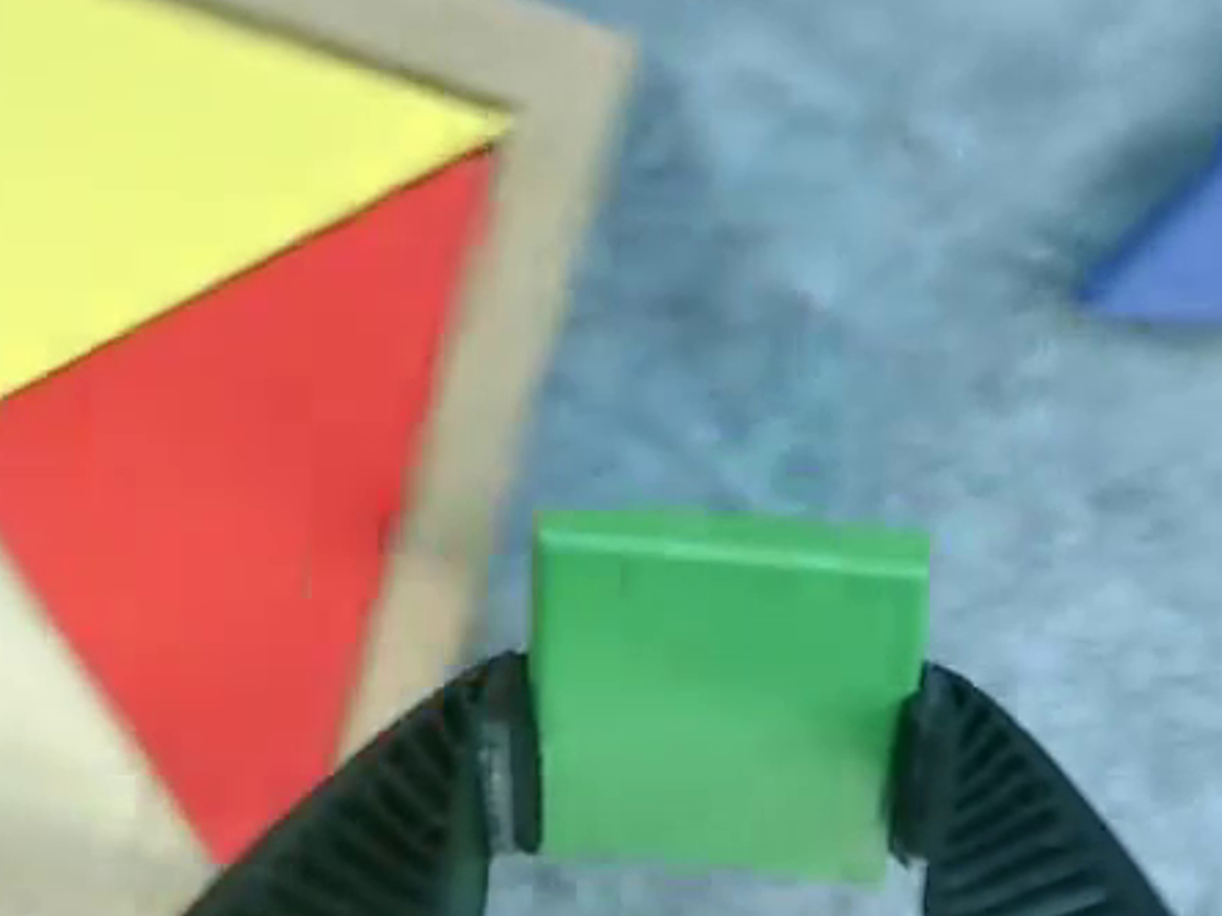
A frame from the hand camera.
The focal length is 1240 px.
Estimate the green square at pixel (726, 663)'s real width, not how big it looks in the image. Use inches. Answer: ~1.3 inches
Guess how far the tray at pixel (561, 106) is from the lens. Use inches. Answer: ~4.9 inches
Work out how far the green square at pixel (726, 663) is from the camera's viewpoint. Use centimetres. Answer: ~11.1 centimetres
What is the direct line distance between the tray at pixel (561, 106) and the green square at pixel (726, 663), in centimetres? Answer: ~5.7 centimetres
